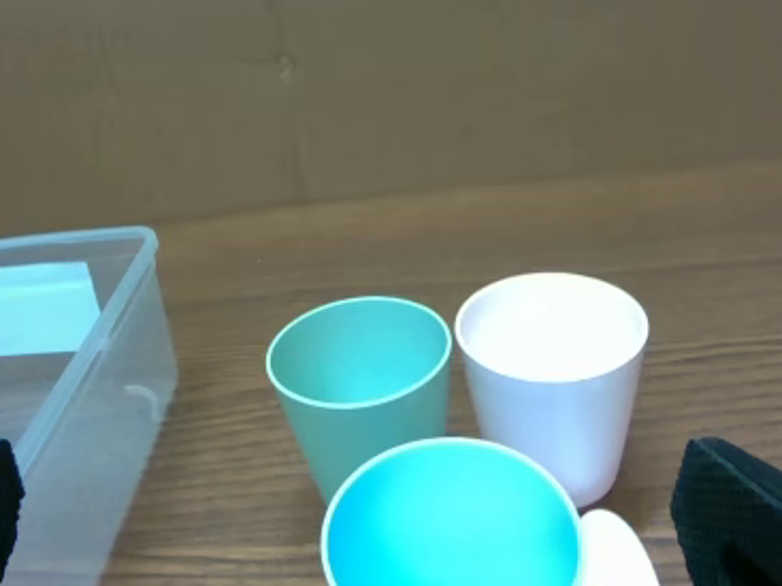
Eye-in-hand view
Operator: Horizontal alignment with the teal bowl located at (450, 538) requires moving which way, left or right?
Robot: right
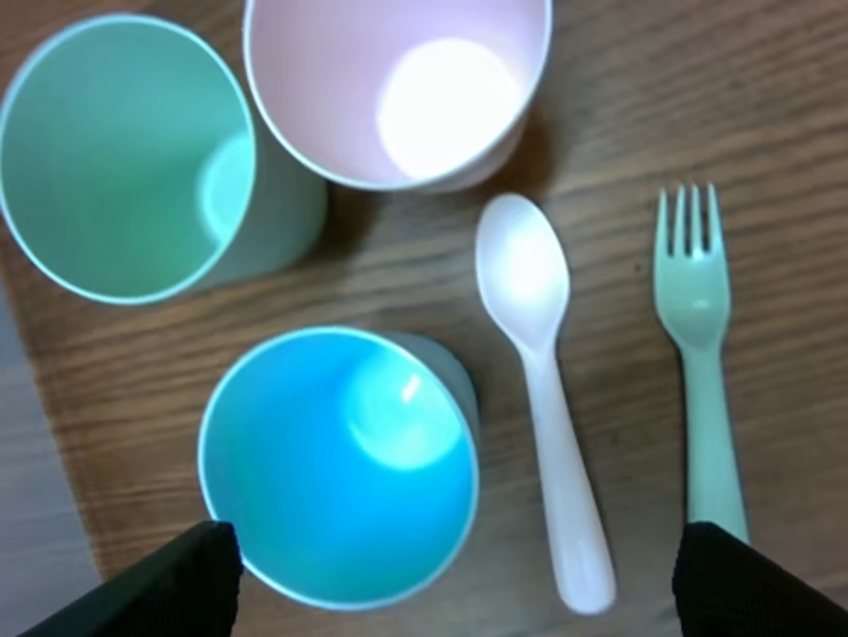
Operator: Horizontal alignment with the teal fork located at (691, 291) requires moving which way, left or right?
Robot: right
